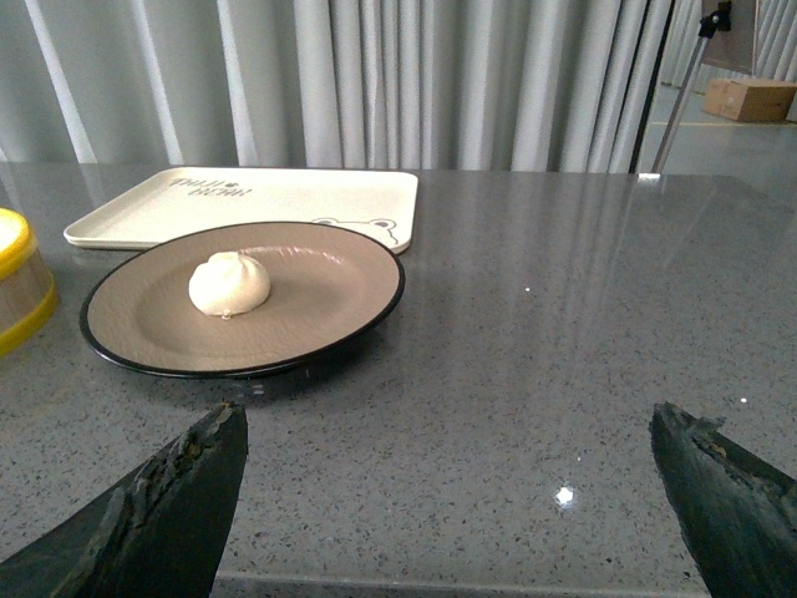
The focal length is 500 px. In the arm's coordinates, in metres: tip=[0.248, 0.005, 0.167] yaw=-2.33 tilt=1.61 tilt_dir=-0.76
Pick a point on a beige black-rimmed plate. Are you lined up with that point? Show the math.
Beige black-rimmed plate: at (336, 280)
Going straight down, the gripper lands: below the image
Error right in the image ≈ -0.065 m
Error up in the image ≈ 0.292 m
Image right, in the arm's axes = (cos(yaw), sin(yaw)) = (cos(-2.33), sin(-2.33)) = (-0.688, -0.725)
Image up, in the arm's axes = (-sin(yaw), cos(yaw)) = (0.725, -0.688)
Move = error right * image right + error up * image up = -0.065 * (-0.688, -0.725) + 0.292 * (0.725, -0.688) = (0.256, -0.154) m
Goal = tip + move = (0.248, 0.005) + (0.256, -0.154) = (0.504, -0.149) m
Distance to move = sqrt(0.256^2 + (-0.154)^2) = 0.299 m
Lined up (within 0.02 m)? 0.299 >= 0.02, so no
